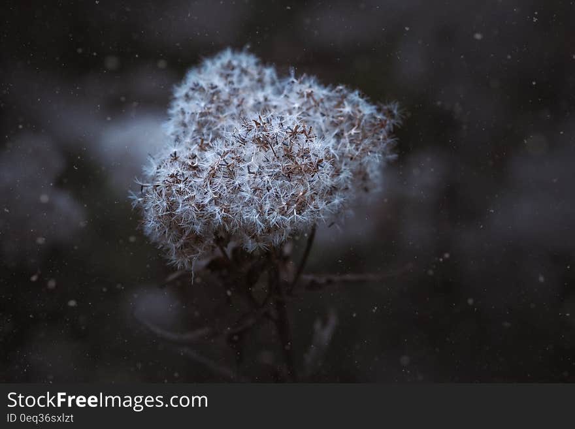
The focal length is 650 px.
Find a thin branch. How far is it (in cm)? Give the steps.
Pixel: (281, 318)
Edge pixels: (271, 251), (293, 381)
Span in the image = sqrt((293 - 271)**2 + (381 - 251)**2) = 132 px
Physical span ~ 4.2 cm
Distance = focal length * physical span / span in the image = 650 * 4.2 / 132 = 20.7 cm
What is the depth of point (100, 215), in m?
0.249
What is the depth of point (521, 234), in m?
0.276
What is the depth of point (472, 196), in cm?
27.7
